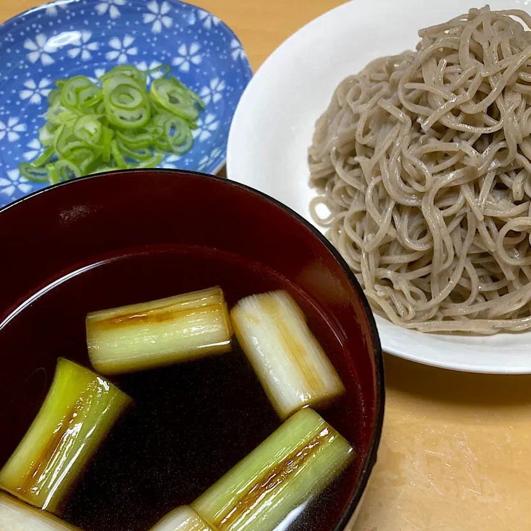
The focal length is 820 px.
1. Judging by the image, how wide do you think the grilled leek segment at <275, 480> is? Answer in a sentence.
The grilled leek segment at <275, 480> measures 1.8 cm across.
2. What's the span of the grilled leek segment at <275, 480> along its longest direction? Answer in a sentence.
The longest visible dimension of the grilled leek segment at <275, 480> is 4.0 cm.
3. Depth reading at the grilled leek segment at <275, 480>? Answer in a sentence.
Looking through the camera, the grilled leek segment at <275, 480> is about 21.1 cm away.
